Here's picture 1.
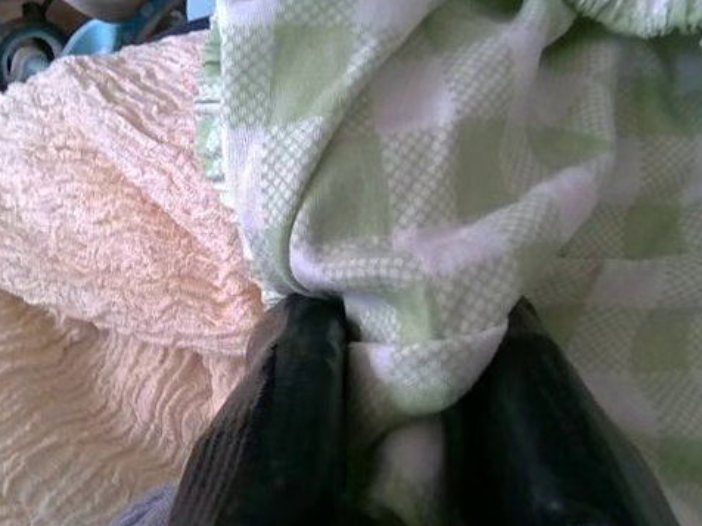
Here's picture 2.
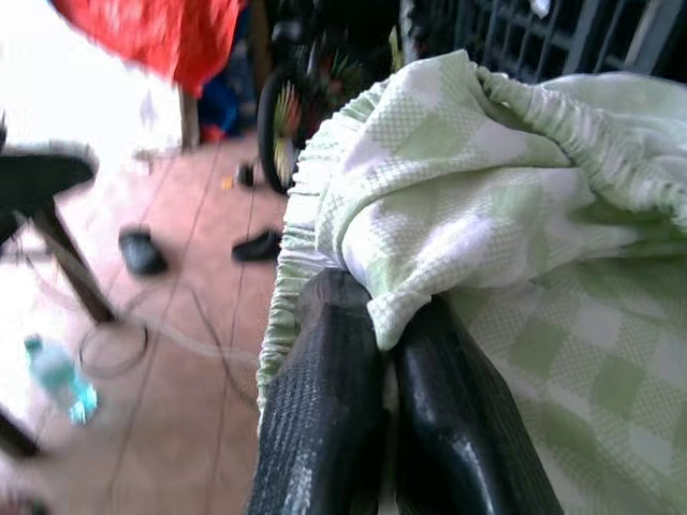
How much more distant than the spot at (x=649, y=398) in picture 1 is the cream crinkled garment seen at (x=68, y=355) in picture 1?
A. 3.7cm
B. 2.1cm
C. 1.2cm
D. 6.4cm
A.

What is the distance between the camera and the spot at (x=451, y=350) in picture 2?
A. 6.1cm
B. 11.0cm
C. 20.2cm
A.

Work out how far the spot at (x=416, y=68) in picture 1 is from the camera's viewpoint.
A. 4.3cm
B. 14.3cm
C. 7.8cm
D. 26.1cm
C.

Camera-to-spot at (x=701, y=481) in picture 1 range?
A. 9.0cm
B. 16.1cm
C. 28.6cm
A.

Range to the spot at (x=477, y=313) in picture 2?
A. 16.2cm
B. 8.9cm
B.

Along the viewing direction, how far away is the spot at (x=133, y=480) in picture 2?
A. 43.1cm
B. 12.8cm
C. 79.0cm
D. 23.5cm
C.

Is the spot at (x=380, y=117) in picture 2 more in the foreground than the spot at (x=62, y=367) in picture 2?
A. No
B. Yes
B.

